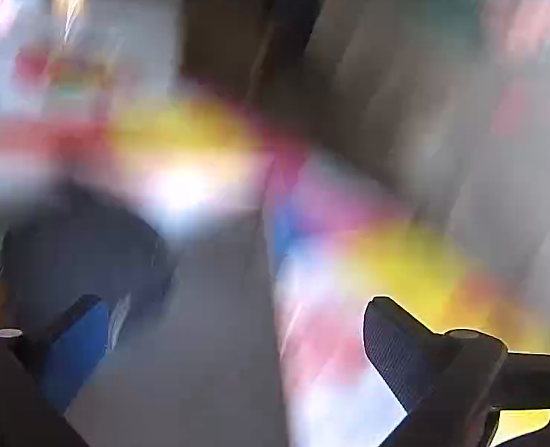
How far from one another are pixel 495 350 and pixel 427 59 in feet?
3.790

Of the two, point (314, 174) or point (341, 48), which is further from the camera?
point (341, 48)

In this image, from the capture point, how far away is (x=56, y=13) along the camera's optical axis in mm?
1032

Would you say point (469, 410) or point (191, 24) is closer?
point (469, 410)

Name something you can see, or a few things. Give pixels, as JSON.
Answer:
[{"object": "black plush", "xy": [85, 259]}, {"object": "box", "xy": [212, 341]}]

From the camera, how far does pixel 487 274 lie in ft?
2.446

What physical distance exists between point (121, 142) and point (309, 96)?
1.611m

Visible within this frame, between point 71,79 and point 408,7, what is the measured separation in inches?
46.16

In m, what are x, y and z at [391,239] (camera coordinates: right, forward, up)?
(0.082, 0.384, -0.012)

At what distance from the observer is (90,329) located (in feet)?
0.355

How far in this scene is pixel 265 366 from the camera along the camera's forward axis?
25.4 cm

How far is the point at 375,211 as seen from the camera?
0.421 meters

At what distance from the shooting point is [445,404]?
0.072 metres

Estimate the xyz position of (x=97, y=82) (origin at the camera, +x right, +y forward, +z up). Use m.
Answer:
(-0.163, 0.483, 0.129)

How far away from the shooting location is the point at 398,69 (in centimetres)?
114.4

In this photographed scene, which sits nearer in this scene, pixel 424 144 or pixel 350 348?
pixel 350 348

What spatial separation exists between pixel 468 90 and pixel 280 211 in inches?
30.94

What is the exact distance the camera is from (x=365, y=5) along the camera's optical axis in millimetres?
1459
